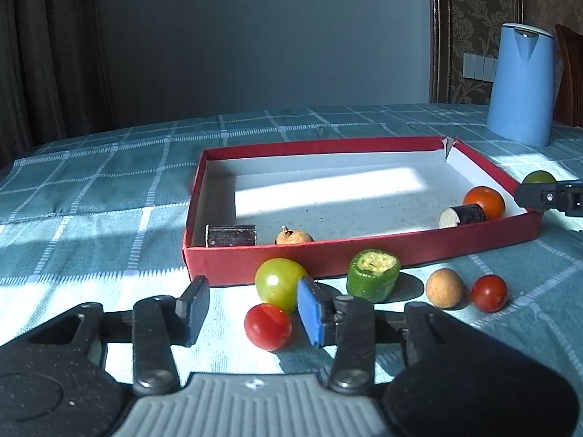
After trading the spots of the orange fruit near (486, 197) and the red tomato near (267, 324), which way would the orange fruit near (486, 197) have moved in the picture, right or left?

left

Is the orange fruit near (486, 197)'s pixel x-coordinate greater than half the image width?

yes

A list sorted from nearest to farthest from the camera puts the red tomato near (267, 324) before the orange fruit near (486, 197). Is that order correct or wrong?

correct

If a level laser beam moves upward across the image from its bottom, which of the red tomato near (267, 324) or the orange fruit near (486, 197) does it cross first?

the red tomato

